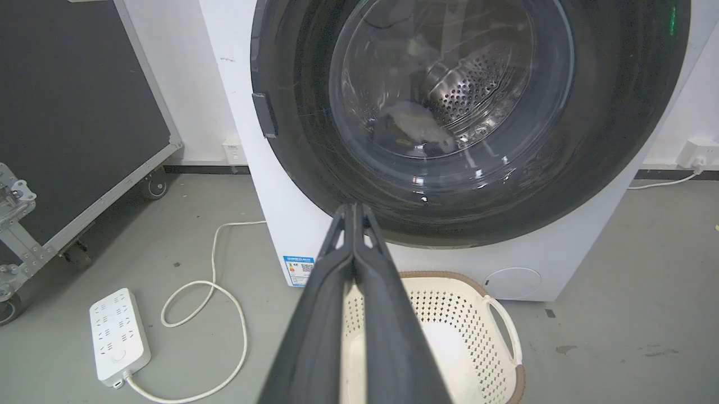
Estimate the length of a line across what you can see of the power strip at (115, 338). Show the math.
Actual size ≈ 11.7 cm
Endpoints: (93, 345), (144, 331)
Apparent size = √((144 − 93)² + (345 − 331)²) = 53 px
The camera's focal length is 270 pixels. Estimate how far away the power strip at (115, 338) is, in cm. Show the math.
Distance from the camera = focal length × actual size / apparent size = 270 × 11.7 / 53 = 59.6 cm
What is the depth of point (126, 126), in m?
0.872
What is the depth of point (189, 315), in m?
0.660
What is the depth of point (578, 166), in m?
0.348
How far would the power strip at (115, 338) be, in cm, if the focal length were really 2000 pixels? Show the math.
Distance from the camera = focal length × actual size / apparent size = 2000 × 11.7 / 53 = 441.5 cm
